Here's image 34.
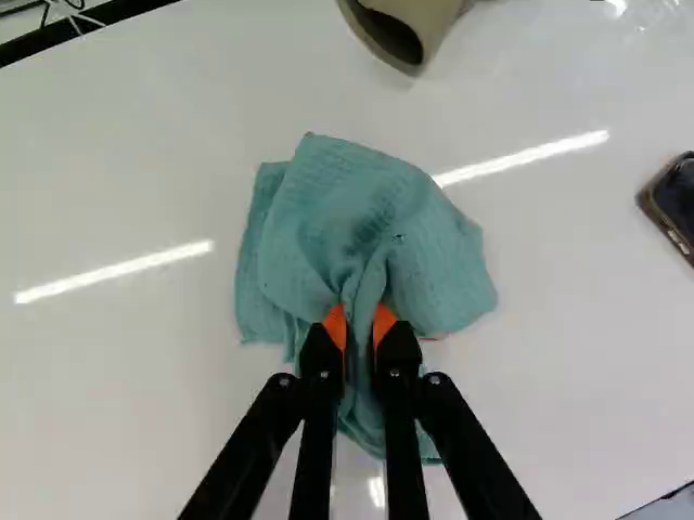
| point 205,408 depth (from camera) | 8.1 in |
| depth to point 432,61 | 10.0 in |
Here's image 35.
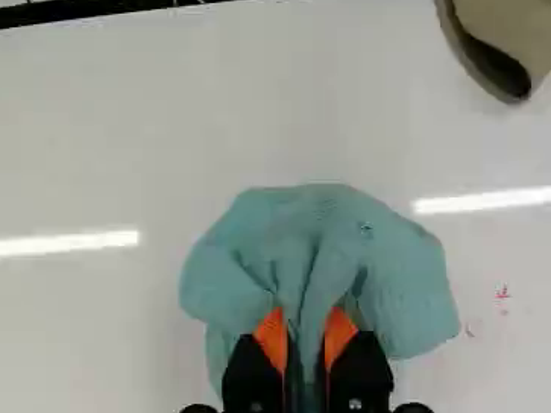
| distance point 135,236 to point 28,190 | 4.5 in |
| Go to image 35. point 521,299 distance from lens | 11.1 in |
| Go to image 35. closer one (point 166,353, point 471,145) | point 166,353 |
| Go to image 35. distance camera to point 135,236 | 13.0 in |
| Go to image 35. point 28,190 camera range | 14.0 in |
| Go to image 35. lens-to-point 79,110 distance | 15.3 in |
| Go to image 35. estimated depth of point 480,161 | 13.3 in |
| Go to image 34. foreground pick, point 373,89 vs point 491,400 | point 491,400 |
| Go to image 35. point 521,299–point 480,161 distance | 5.2 in |
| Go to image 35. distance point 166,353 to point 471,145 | 13.2 in |
